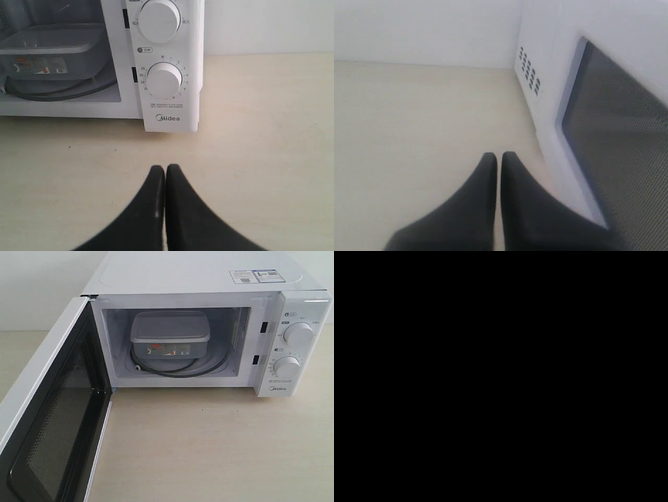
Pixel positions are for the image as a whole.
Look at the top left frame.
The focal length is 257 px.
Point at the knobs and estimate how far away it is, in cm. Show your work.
Location: (163, 81)
Opposite edges: (158, 98), (168, 63)
Apparent size = sqrt((168 - 158)^2 + (98 - 63)^2) = 36 px
Actual size: about 4.9 cm
Distance from the camera = focal length * actual size / apparent size = 257 * 4.9 / 36 = 35.0 cm
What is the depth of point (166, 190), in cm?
9.4
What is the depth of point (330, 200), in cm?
29.7
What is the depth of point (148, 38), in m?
0.295
